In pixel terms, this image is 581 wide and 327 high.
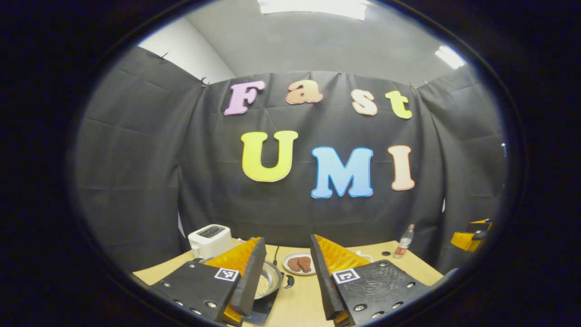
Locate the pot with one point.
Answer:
[267,281]

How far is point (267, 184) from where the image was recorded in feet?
2.723

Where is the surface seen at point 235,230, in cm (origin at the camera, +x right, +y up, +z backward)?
(-35.8, -46.5, -82.2)

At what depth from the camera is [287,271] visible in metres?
0.485

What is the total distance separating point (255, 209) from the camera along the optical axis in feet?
2.700

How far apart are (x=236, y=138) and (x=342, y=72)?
0.976 m

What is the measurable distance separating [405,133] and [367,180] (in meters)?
0.506

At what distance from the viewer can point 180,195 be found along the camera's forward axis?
87.9 cm

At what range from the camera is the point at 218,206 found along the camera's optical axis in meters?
0.848

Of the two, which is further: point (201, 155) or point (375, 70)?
point (375, 70)

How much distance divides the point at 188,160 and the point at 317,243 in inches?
44.31

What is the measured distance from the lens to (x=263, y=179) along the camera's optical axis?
83.4cm

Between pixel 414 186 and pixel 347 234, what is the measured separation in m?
0.593

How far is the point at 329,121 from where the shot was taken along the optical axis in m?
0.830

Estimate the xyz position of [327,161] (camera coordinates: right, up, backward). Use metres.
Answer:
(0.208, 0.035, -0.811)

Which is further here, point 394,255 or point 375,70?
point 375,70

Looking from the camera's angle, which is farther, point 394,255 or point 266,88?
point 266,88

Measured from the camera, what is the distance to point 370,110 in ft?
2.665
